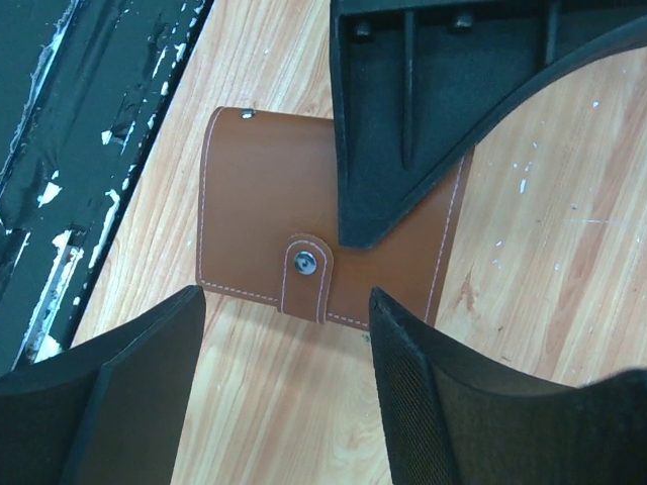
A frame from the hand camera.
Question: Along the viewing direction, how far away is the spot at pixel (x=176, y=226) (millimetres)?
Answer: 242 mm

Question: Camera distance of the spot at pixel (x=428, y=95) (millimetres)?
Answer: 139 mm

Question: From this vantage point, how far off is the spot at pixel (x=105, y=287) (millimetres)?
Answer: 236 mm

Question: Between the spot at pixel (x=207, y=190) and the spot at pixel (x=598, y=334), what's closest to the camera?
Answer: The spot at pixel (x=207, y=190)

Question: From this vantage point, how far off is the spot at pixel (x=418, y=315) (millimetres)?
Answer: 164 mm

